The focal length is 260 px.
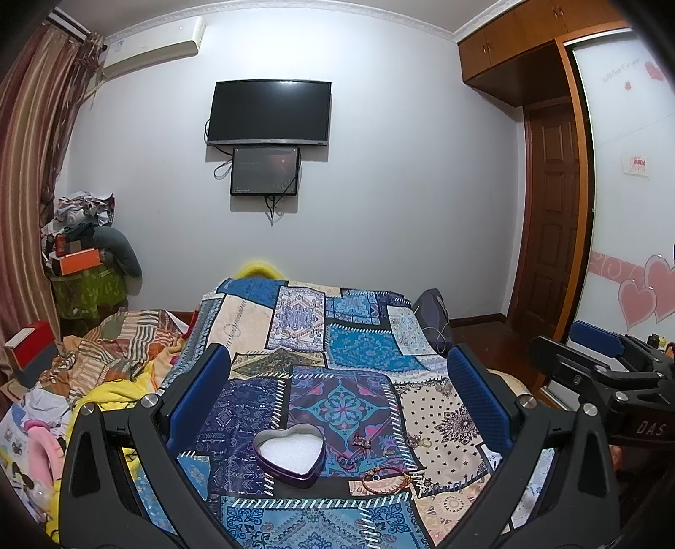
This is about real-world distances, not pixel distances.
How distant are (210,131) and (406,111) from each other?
1282 millimetres

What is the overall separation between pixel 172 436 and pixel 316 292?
35.59 inches

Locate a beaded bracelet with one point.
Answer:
[386,482]

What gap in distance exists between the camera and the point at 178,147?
128.5cm

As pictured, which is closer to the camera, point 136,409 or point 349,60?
point 136,409

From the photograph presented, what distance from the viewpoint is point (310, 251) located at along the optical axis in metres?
1.631

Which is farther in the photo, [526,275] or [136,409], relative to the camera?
[526,275]

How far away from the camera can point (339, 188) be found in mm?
1561

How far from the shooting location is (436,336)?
1537 mm

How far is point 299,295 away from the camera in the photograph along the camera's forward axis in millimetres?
928

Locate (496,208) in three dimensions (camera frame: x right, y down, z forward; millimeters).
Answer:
(1309, -528, 1816)

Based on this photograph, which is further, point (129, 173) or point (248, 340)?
point (129, 173)

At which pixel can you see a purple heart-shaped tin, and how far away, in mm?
(290, 458), 273 mm

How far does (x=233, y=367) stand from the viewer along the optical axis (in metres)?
0.564

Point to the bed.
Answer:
(363, 338)

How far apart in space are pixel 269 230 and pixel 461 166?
1.451 m

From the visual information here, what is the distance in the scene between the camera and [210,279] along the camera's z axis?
1544 mm

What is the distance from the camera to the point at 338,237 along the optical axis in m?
1.641

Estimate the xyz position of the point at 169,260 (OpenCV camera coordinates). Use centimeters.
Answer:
(-111.6, -7.8, 144.8)

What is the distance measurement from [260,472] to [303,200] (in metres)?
1.467
